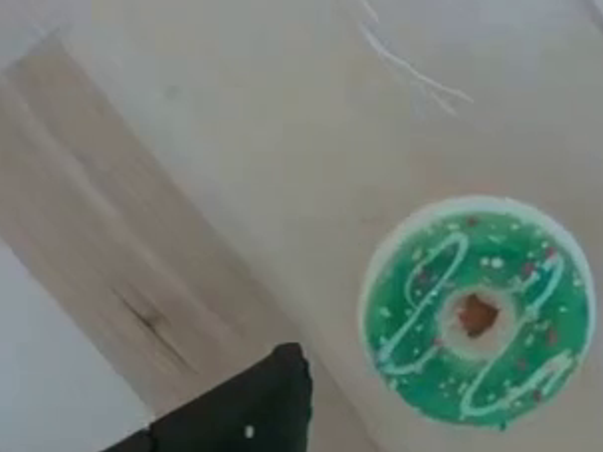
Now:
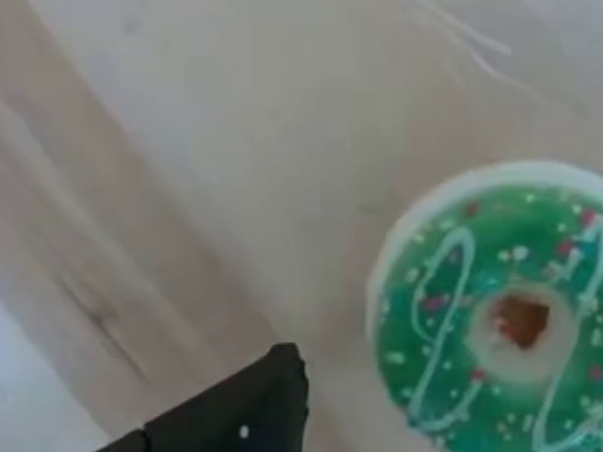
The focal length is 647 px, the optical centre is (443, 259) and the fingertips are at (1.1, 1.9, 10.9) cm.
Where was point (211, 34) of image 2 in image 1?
[234, 94]
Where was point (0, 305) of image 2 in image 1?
[66, 314]
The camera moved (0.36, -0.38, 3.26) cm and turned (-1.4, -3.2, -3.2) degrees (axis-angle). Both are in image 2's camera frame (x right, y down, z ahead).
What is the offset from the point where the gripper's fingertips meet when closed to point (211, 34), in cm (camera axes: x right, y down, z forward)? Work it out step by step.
Match in image 1: (234, 94)
Lens distortion: small
Without the rotation = (234, 94) rotated by (1.4, 3.2, 3.2) degrees = (282, 69)
Shift in x = 282 - 211 = 71 px
Pixels from centre = 282 - 443 = -161 px
Depth = (focal length · move right - pixels from centre · move ahead) / shift = (647 · 0.36 - (-161) · 3.26) / 71 = (232.92 - (-524.86)) / 71 = 757.78 / 71 = 10.7 cm
Right of the camera = (x - centre x) · depth / focal length = (211 - 443) · 10.7 / 647 = -3.8 cm
Down from the camera = (y - centre y) · depth / focal length = (34 - 259) · 10.7 / 647 = -3.7 cm
Offset = (right, down, depth) - fingertips = (-3.8, -3.7, 10.7) - (1.1, 1.9, 10.9) = (-4.9, -5.6, -0.2) cm
Is that point where the fingertips would close? no
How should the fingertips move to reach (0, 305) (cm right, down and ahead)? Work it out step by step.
Match in image 1: (66, 314)
Lens distortion: small
Without the rotation = (66, 314) rotated by (1.4, 3.2, 3.2) degrees = (111, 277)
Shift in x = 111 - 0 = 111 px
Pixels from centre = 111 - 443 = -332 px
Depth = (focal length · move right - pixels from centre · move ahead) / shift = (647 · 0.36 - (-332) · 3.26) / 111 = (232.92 - (-1082.32)) / 111 = 1315.24 / 111 = 11.8 cm
Right of the camera = (x - centre x) · depth / focal length = (0 - 443) · 11.8 / 647 = -8.1 cm
Down from the camera = (y - centre y) · depth / focal length = (305 - 259) · 11.8 / 647 = 0.8 cm
Offset = (right, down, depth) - fingertips = (-8.1, 0.8, 11.8) - (1.1, 1.9, 10.9) = (-9.2, -1.1, 0.9) cm
Is that point where the fingertips would close? no
